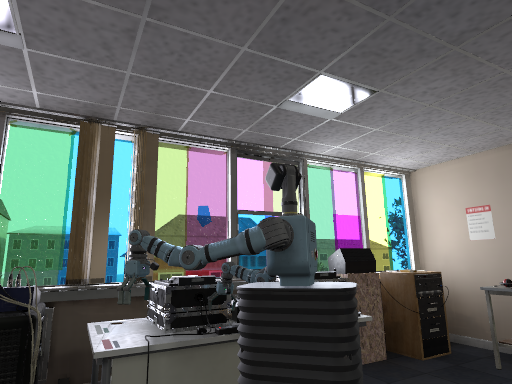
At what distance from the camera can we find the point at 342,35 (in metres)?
1.982

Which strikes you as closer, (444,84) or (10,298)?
(10,298)

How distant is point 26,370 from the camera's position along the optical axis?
1403 mm

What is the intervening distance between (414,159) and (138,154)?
3523mm

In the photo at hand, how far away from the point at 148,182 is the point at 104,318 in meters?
1.250

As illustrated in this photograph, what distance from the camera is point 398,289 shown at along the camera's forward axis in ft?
12.932

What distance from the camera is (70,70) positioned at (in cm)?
229.0

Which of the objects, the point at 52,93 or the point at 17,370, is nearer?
the point at 17,370

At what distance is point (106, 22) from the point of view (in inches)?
72.40

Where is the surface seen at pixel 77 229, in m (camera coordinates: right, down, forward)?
(-1.505, 0.316, 2.823)

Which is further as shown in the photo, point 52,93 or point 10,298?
point 52,93

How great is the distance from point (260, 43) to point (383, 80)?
103.0 cm

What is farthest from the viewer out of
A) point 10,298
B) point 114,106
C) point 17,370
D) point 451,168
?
point 451,168

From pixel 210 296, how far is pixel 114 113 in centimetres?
198.7

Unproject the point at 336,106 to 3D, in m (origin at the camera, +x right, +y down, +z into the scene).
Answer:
(0.695, -0.738, 2.892)

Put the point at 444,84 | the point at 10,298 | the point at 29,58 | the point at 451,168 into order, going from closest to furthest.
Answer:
1. the point at 10,298
2. the point at 29,58
3. the point at 444,84
4. the point at 451,168

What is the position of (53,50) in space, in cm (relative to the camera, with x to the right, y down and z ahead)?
(-125.3, -87.6, 207.2)

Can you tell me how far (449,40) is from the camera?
2.046m

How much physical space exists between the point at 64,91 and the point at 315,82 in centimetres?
191.3

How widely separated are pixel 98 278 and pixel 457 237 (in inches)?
169.56

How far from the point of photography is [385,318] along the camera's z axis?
160.30 inches

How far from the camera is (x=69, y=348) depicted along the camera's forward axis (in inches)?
107.23

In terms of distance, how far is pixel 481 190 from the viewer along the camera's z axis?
165.73 inches
